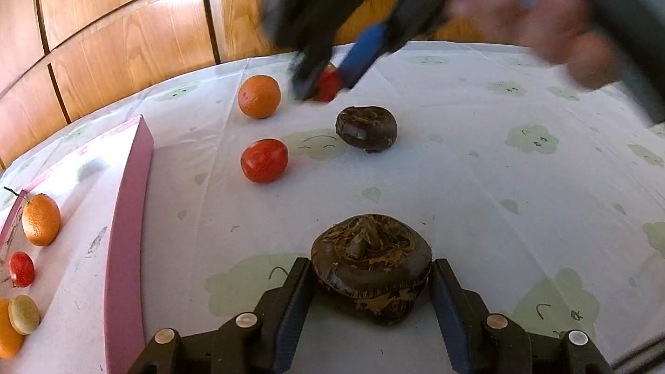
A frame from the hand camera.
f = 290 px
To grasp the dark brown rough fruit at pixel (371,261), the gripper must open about 4.5cm.
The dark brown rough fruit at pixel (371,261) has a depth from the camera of 9.9cm.
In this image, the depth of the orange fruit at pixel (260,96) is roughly 21.8cm.
